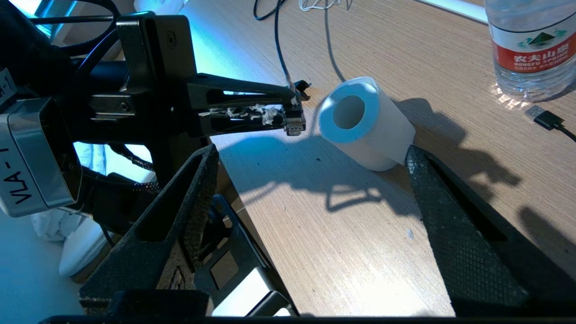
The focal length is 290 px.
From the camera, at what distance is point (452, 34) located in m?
0.357

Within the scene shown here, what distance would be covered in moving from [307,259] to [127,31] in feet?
1.058

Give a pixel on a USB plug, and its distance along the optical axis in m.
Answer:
(544, 119), 0.273 m

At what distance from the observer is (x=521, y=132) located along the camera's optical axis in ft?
0.933

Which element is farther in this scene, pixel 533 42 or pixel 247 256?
pixel 247 256

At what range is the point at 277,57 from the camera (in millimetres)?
572

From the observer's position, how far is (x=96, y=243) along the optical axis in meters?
1.271

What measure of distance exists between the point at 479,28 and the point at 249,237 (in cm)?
44.0

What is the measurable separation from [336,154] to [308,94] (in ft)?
0.445

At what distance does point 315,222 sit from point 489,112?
240mm

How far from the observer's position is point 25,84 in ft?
0.608

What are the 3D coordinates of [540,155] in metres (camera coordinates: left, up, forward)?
(-0.235, 0.007, 0.269)

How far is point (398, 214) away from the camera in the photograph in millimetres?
323

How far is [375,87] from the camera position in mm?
289

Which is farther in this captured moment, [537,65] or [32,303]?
[32,303]

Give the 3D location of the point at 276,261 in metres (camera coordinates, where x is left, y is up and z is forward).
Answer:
(0.018, -0.141, 0.415)

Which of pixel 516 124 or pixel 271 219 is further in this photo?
pixel 271 219

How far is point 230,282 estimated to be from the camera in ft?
1.610
